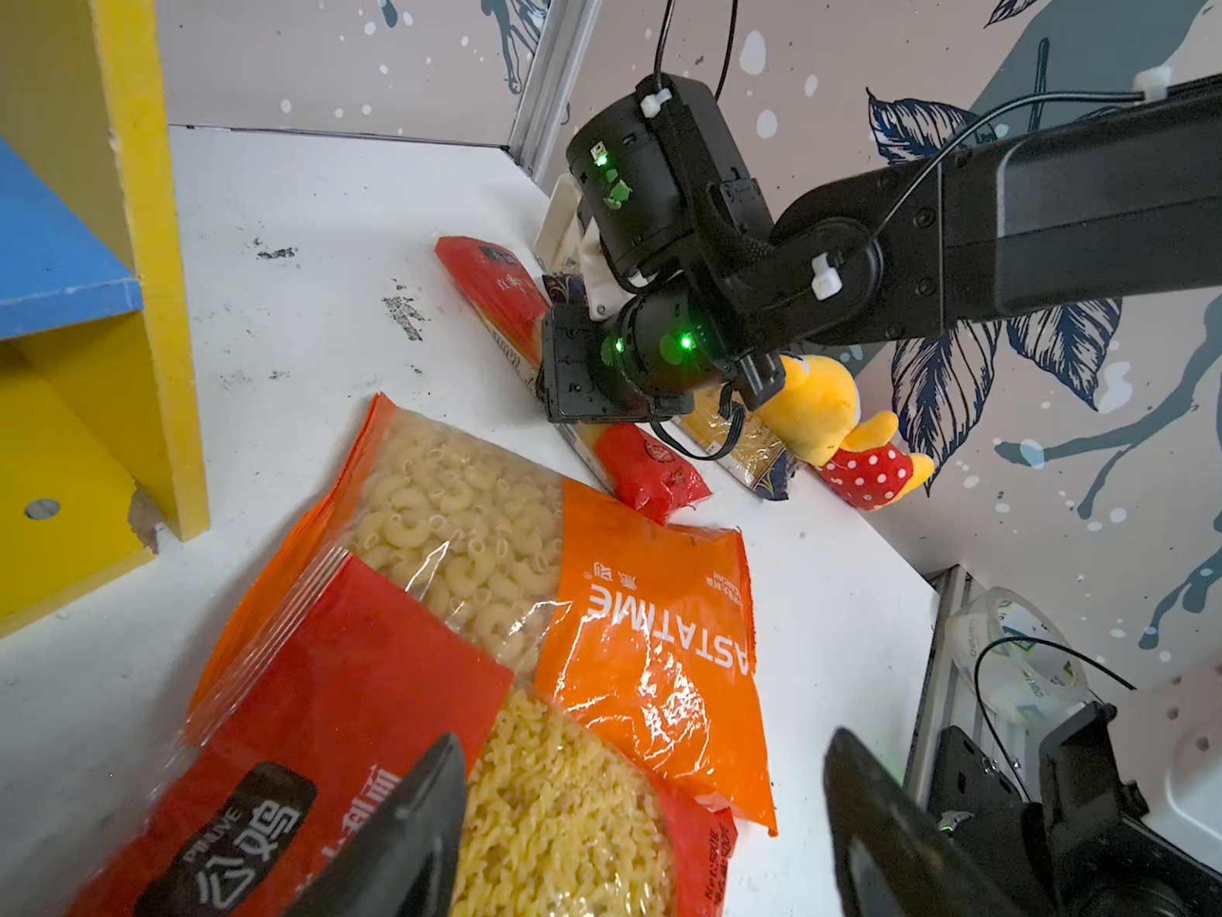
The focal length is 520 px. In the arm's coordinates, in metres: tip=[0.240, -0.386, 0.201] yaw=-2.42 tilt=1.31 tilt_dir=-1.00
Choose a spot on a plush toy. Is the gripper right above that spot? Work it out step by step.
Plush toy: pixel (812, 415)
Where the gripper would land: (423, 904)
Error right in the image ≈ 0.239 m
Error up in the image ≈ 0.338 m
Image right, in the arm's axes = (cos(yaw), sin(yaw)) = (cos(-2.42), sin(-2.42)) = (-0.751, -0.661)
Image up, in the arm's axes = (-sin(yaw), cos(yaw)) = (0.661, -0.751)
Move = error right * image right + error up * image up = 0.239 * (-0.751, -0.661) + 0.338 * (0.661, -0.751) = (0.044, -0.412) m
New position = tip + move = (0.240, -0.386) + (0.044, -0.412) = (0.284, -0.798) m
Distance to move = sqrt(0.044^2 + (-0.412)^2) = 0.414 m
Lined up (within 0.02 m)? 0.414 >= 0.02, so no
